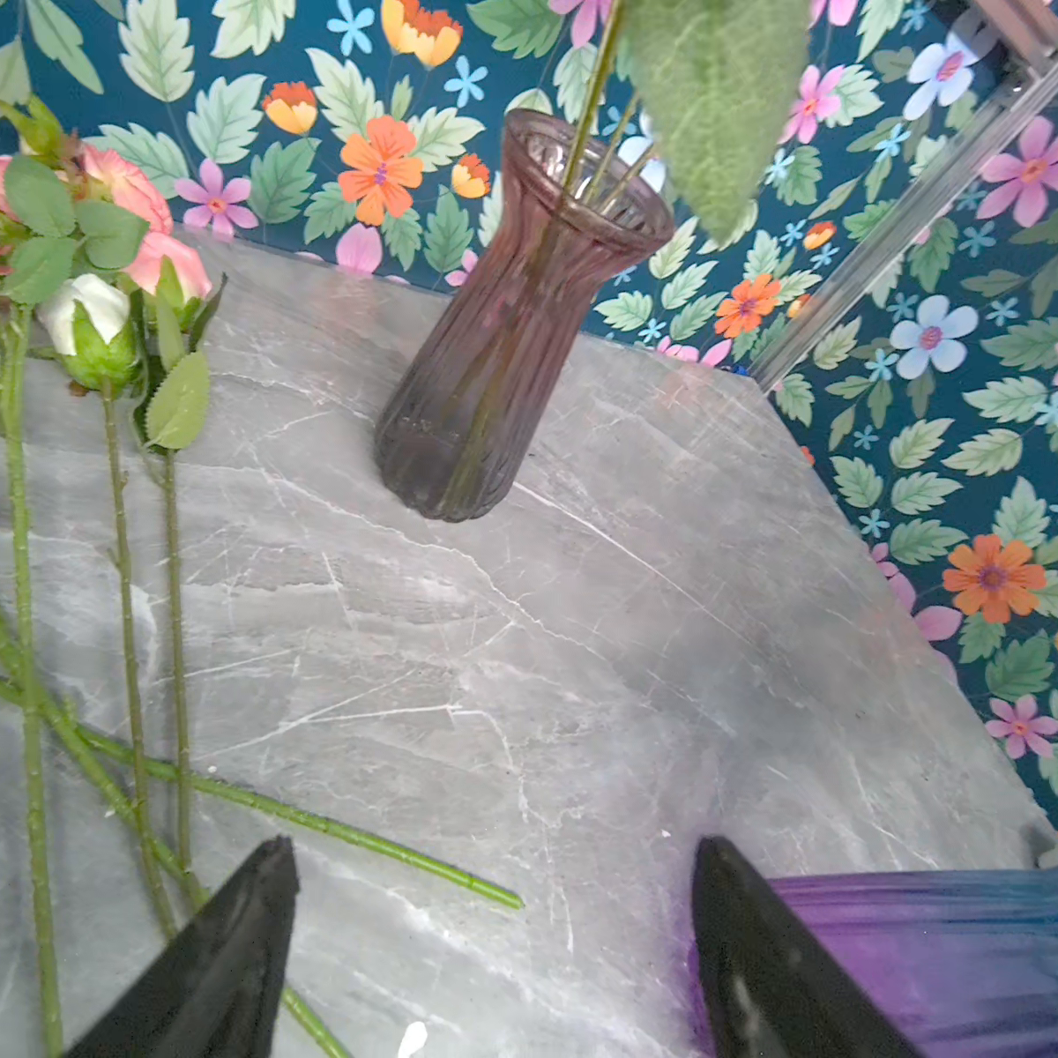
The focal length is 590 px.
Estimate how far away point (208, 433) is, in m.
0.37
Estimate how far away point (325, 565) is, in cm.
35.6
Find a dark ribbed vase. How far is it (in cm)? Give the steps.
Location: (454, 435)
Edge pixels: (445, 519), (577, 203)
Span in pixels = sqrt((577 - 445)**2 + (519 - 203)**2) = 342 px
Real span ~ 20.4 cm
Depth = focal length * real span / span in pixels = 590 * 20.4 / 342 = 35.2 cm
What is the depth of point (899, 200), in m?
0.71
